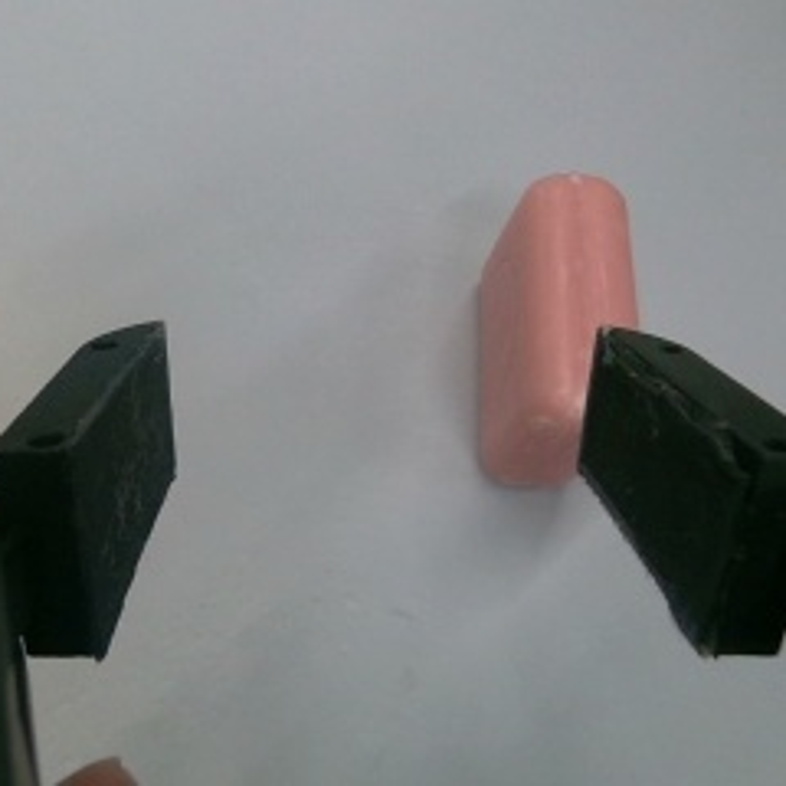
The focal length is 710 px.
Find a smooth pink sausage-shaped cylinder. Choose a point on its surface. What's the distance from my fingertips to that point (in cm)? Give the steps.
Where the fingertips would meet: at (365, 362), depth ≈ 10.8 cm
Smooth pink sausage-shaped cylinder: at (558, 270), depth ≈ 18.0 cm
Ahead = object depth - fingertip depth = 18.0 - 10.8 = 7.2 cm
Right of the fingertips ≈ 5.2 cm
Down from the fingertips ≈ -2.7 cm
Total distance = √(ahead² + right² + down²) = √(7.2² + 5.2² + (-2.7)²) = 9.3 cm
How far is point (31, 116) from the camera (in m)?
0.252
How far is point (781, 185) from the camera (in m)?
0.270
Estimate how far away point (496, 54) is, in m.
0.284
